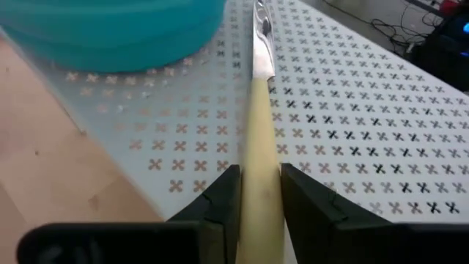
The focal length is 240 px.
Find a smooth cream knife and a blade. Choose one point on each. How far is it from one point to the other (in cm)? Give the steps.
Smooth cream knife: at (261, 228), depth ≈ 9.9 cm
Blade: at (262, 39), depth ≈ 17.3 cm
Difference across the image ≈ 10.9 cm
Depth difference = 17.3 − 9.9 = 7.4 cm
Total distance = √(difference across the image² + depth difference²) = √(10.9² + 7.4²) = 13.2 cm
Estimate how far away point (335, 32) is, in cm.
20.5
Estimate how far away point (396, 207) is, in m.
0.12
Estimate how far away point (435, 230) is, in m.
0.03
